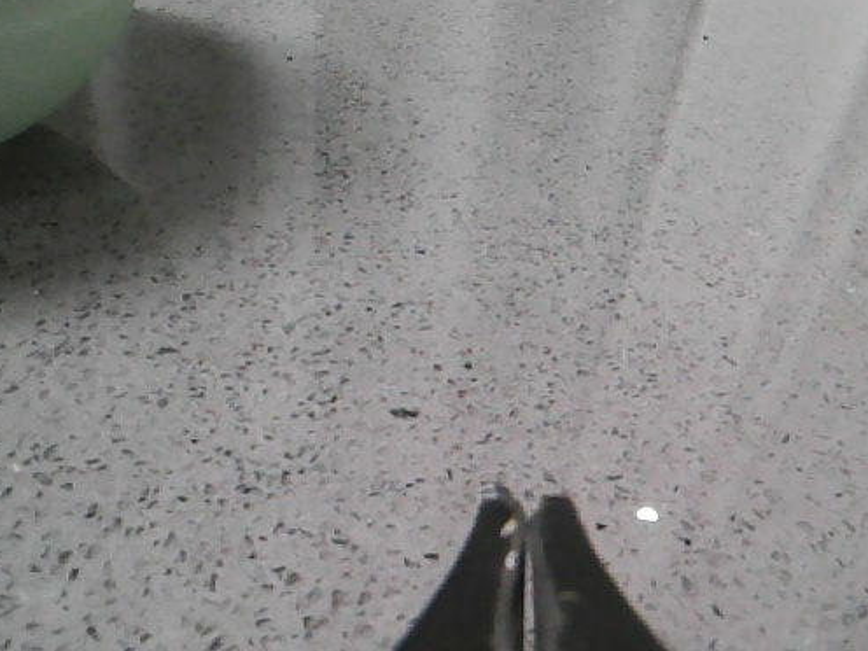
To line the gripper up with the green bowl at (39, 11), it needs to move 10.3 centimetres left.
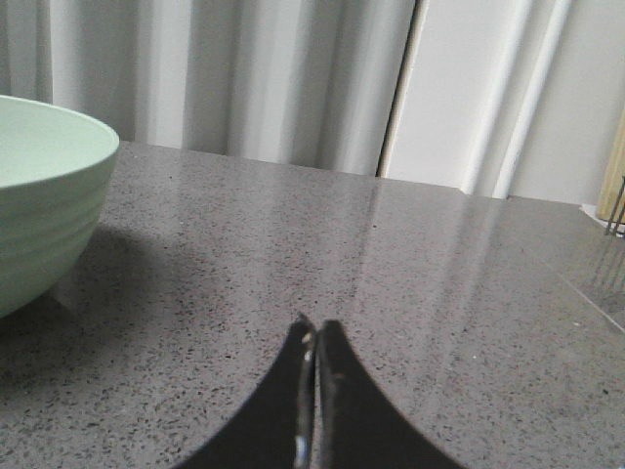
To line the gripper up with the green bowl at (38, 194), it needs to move 11.1 centimetres left.
